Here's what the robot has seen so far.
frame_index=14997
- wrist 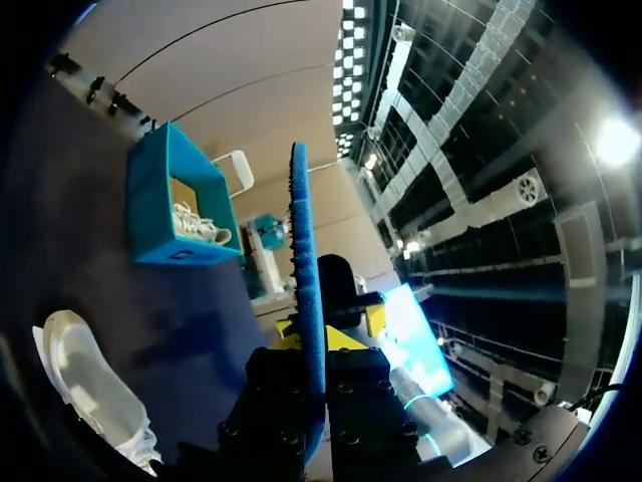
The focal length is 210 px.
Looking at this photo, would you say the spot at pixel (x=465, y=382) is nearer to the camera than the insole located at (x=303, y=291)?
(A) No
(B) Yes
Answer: (A) No
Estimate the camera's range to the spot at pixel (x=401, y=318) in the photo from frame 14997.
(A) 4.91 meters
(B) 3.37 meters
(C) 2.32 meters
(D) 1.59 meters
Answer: (D) 1.59 meters
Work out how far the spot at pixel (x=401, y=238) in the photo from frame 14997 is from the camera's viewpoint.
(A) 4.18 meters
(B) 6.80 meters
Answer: (B) 6.80 meters
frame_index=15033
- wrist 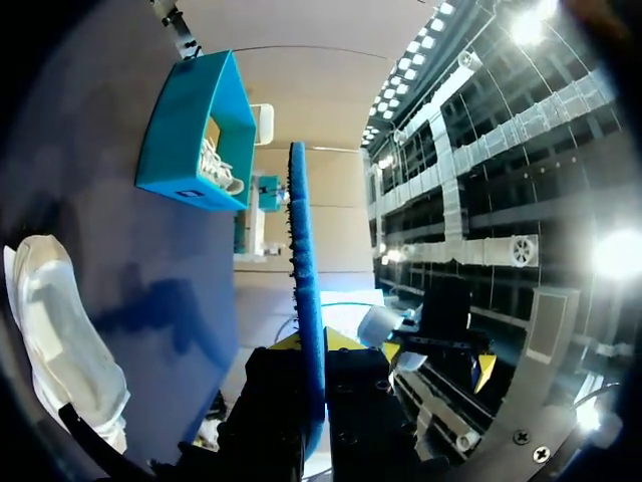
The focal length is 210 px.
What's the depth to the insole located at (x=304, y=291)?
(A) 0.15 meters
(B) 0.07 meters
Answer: (B) 0.07 meters
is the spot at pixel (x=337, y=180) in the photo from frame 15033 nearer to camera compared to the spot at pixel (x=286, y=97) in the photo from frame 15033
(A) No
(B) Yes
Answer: (A) No
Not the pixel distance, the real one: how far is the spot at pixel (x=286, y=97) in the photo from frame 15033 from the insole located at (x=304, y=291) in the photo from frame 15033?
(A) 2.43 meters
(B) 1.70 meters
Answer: (A) 2.43 meters
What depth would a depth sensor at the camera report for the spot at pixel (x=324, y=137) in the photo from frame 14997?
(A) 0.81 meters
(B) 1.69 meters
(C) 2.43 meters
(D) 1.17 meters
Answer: (C) 2.43 meters
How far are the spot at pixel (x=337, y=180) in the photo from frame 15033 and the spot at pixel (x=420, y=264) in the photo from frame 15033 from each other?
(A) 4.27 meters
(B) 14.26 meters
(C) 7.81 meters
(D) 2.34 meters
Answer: (A) 4.27 meters
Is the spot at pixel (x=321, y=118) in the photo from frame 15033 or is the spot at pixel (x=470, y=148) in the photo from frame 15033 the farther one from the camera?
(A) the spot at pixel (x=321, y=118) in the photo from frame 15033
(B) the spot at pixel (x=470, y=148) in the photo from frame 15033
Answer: (B) the spot at pixel (x=470, y=148) in the photo from frame 15033
